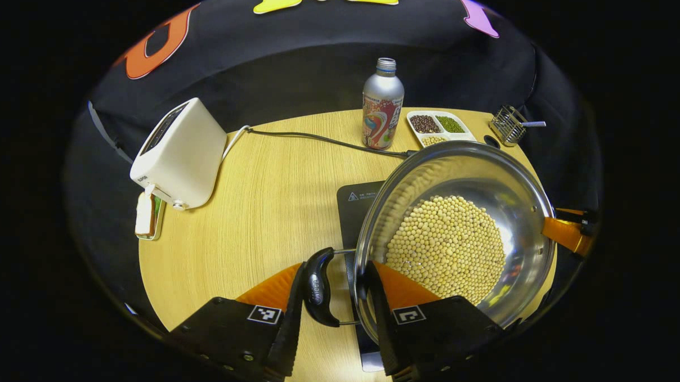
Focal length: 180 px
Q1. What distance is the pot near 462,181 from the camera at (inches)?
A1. approx. 7.4 in

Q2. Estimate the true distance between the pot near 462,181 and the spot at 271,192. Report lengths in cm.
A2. approx. 27.8 cm

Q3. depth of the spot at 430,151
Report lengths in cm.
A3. approx. 15.0 cm

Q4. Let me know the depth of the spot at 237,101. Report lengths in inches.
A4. approx. 13.7 in

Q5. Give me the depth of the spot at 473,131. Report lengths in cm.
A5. approx. 31.3 cm

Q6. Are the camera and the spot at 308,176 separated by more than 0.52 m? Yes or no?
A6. no

